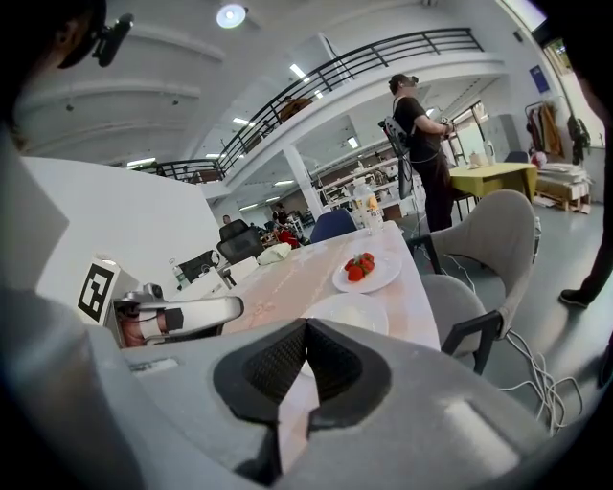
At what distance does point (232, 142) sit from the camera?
319.3 centimetres

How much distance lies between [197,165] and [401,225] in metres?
5.408

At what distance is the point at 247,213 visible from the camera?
15.438 feet

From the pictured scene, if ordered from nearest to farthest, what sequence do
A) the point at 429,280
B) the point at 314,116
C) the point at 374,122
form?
the point at 429,280 → the point at 314,116 → the point at 374,122

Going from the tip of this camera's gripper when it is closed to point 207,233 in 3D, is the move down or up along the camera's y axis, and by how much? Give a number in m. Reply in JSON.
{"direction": "up", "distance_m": 0.206}

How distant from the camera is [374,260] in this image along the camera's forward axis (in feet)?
1.019

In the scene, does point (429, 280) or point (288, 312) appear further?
point (429, 280)

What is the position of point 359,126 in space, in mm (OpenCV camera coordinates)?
(1249, -2868, 2821)

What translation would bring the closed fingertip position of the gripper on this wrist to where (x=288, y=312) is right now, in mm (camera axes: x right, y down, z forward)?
(-34, 92, 187)

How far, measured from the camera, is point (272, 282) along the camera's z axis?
0.480 meters

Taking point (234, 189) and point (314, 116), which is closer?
point (314, 116)

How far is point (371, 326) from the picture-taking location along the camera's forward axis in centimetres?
17.9

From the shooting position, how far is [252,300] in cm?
41.8

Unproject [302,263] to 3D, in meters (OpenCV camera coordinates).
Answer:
(-0.021, 0.069, 0.528)

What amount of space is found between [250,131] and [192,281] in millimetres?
3662

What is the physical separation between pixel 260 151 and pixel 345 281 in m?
3.567

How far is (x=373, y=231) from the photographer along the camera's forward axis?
0.464 meters

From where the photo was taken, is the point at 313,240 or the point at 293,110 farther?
the point at 293,110

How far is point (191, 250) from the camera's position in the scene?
4.730ft

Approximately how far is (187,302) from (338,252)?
0.433m

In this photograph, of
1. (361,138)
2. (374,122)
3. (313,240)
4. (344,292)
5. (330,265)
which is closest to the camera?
(344,292)

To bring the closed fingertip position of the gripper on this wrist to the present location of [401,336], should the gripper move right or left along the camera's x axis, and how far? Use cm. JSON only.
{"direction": "right", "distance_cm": 12.3}

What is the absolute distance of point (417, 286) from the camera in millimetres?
199

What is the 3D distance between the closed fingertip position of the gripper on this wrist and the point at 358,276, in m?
0.204

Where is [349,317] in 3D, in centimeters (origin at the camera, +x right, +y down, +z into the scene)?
(6.5, 11.5, 21.1)

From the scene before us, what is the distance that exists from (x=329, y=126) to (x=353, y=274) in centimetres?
347.4

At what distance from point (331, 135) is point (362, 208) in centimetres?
370.6
